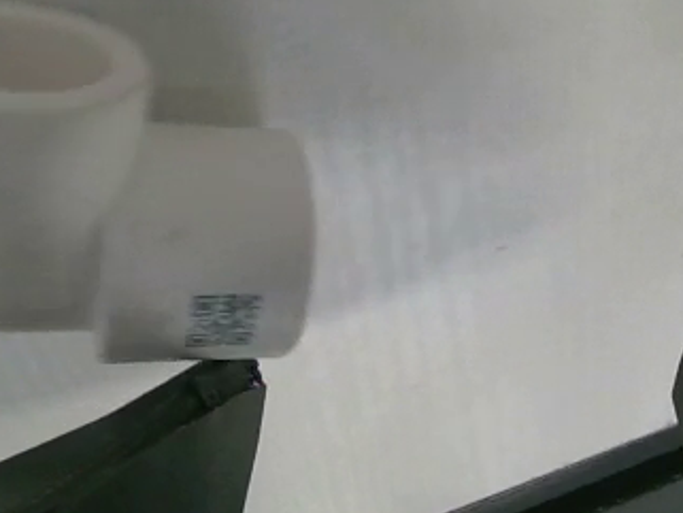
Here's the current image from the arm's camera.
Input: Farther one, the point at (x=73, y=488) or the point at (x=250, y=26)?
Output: That would be the point at (x=250, y=26).
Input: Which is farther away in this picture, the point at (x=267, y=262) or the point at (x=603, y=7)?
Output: the point at (x=603, y=7)
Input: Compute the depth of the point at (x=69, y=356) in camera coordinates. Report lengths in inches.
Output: Around 6.6 in.
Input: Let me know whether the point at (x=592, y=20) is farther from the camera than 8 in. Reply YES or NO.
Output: NO.
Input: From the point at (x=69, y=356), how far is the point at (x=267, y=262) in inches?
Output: My estimate is 2.6 in.
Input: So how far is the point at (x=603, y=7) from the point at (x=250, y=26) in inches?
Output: It's about 2.5 in.
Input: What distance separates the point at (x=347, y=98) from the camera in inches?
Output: Around 5.8 in.
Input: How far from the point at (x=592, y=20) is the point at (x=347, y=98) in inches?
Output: 1.9 in or so.
